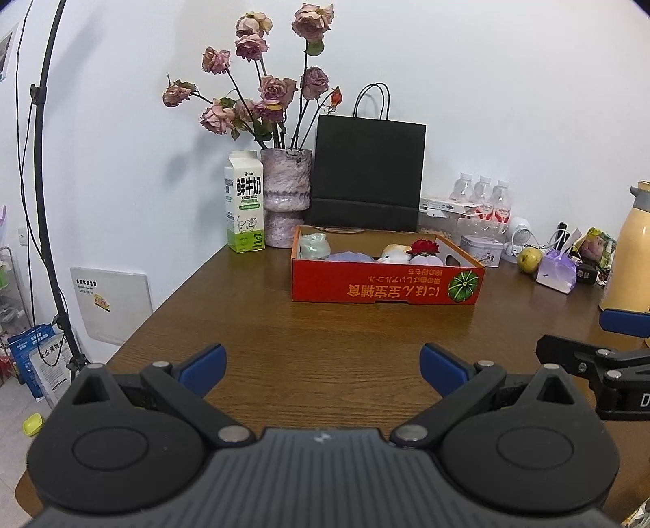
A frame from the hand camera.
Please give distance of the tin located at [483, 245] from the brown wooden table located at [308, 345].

Approx. 55.8 centimeters.

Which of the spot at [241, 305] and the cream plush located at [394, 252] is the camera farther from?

The cream plush located at [394, 252].

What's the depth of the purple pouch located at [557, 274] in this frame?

Approx. 58.0 centimeters.

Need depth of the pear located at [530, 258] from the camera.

Approx. 65.8 centimeters.

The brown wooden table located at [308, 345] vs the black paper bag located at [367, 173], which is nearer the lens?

The brown wooden table.

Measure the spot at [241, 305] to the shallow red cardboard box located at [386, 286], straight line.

Approx. 23.3 centimeters.

